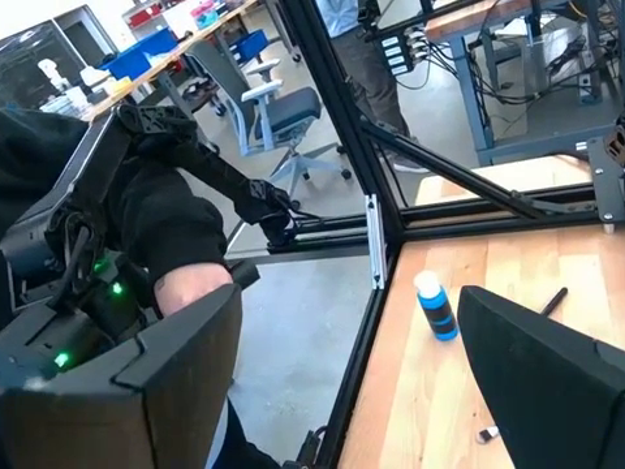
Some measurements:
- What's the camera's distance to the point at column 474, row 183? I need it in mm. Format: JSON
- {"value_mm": 616}
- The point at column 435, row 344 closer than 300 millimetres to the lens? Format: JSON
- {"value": false}
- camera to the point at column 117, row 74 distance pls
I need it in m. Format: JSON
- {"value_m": 3.485}
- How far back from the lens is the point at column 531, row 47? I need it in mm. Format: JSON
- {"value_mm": 2574}
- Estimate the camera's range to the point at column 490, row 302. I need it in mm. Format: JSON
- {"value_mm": 92}
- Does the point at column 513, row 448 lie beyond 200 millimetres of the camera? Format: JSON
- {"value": false}
